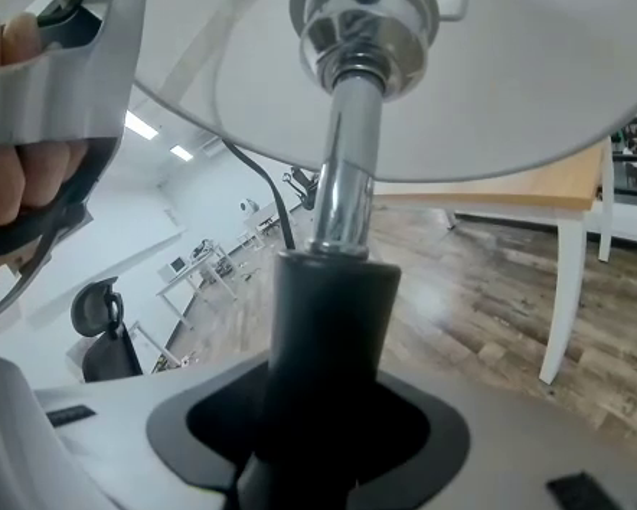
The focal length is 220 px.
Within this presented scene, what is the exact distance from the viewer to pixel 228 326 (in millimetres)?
2485

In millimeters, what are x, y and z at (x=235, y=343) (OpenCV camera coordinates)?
(-828, 901, 2050)

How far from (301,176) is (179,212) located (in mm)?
4034

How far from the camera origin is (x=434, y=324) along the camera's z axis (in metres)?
1.092

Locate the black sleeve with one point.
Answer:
[324, 333]

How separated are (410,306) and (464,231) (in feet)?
2.623

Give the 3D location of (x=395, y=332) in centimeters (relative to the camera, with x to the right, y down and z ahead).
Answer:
(44.7, 45.2, 120.5)

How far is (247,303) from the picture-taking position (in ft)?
8.999

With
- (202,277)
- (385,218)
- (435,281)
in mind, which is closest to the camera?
(435,281)

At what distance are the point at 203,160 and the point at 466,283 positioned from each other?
266.36 inches

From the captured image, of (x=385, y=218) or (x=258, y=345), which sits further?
(x=385, y=218)

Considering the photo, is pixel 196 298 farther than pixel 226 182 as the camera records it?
No

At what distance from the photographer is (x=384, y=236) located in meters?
2.217

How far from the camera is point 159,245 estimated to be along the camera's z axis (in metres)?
4.282

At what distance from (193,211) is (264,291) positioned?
4590mm

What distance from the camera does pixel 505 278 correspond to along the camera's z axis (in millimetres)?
1011

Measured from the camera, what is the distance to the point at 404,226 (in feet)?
7.019

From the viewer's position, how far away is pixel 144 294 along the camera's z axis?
3.078 metres
